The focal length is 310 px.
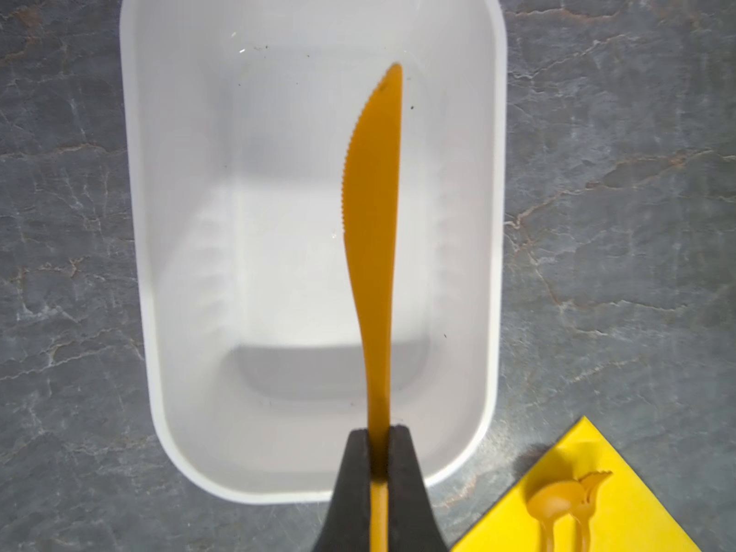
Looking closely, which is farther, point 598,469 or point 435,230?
point 598,469

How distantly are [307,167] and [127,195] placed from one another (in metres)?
0.113

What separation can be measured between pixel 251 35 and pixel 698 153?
1.012 feet

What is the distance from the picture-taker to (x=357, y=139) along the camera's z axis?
75 mm

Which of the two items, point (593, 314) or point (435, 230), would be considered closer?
point (435, 230)

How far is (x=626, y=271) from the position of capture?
22.3 cm

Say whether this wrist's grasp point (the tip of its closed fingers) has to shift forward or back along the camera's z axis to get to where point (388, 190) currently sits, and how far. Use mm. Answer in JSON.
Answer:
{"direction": "back", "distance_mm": 19}

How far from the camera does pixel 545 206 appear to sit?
0.214m

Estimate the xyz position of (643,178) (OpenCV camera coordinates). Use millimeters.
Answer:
(195, -65, 216)

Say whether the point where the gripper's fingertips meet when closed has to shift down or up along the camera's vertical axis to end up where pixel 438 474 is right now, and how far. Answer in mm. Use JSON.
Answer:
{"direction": "down", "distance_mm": 44}

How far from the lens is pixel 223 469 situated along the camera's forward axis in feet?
0.512

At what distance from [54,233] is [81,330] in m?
0.058

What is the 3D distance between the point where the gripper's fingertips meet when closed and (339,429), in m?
0.109

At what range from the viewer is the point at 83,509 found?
216 millimetres

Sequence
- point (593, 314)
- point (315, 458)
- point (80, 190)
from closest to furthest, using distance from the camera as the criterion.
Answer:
1. point (315, 458)
2. point (80, 190)
3. point (593, 314)

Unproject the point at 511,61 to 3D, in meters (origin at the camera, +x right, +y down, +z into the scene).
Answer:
(0.095, -0.132, 0.201)

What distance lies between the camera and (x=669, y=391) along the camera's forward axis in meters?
0.236

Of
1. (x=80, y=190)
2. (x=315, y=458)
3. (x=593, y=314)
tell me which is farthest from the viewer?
(x=593, y=314)

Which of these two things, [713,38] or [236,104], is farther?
[713,38]

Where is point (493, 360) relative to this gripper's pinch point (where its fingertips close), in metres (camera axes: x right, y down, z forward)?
(0.061, -0.011, 0.057)

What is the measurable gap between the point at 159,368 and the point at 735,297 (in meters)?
0.384

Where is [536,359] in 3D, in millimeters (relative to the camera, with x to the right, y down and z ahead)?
(123, 57, 226)

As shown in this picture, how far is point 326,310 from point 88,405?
6.59 inches

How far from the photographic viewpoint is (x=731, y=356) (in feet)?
0.778

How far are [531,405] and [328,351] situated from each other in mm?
155

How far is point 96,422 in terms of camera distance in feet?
0.688

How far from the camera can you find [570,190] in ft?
0.700
